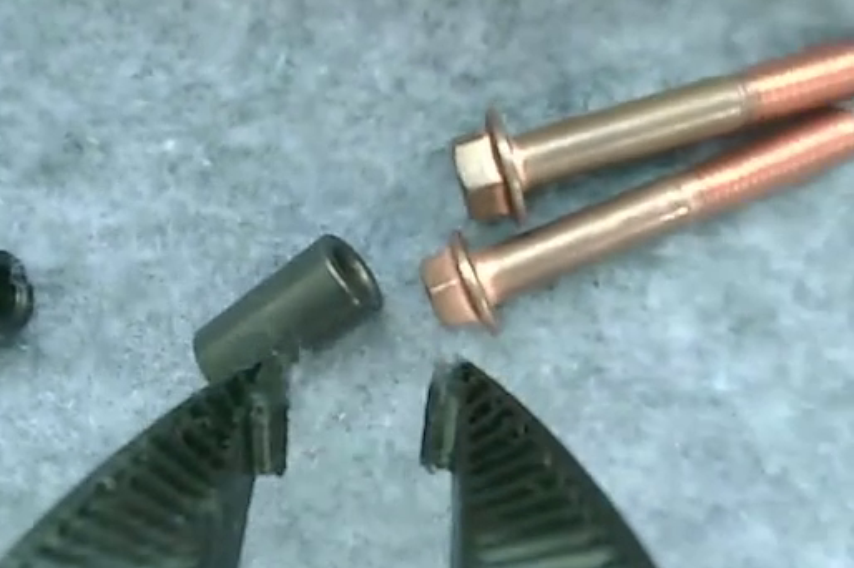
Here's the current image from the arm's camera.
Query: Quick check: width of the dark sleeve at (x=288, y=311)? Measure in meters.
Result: 0.015 meters
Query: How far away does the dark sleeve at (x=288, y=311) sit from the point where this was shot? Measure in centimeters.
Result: 13.7 centimeters
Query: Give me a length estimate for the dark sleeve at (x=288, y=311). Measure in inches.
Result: 1.5 inches
